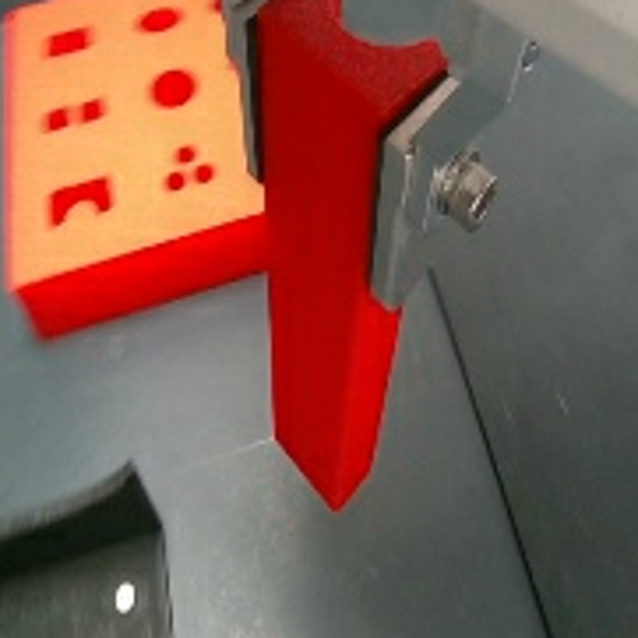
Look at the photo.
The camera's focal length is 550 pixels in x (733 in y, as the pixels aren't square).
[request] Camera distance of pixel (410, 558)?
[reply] 32.8 centimeters.
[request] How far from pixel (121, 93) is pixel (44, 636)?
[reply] 28.7 centimeters.
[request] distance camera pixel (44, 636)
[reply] 29.7 centimeters.
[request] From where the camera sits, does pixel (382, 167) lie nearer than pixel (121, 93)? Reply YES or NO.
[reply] YES.
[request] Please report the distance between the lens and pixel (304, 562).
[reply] 32.6 centimeters.
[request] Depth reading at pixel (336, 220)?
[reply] 14.0 centimeters.
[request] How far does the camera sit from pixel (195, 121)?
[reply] 40.6 centimeters.
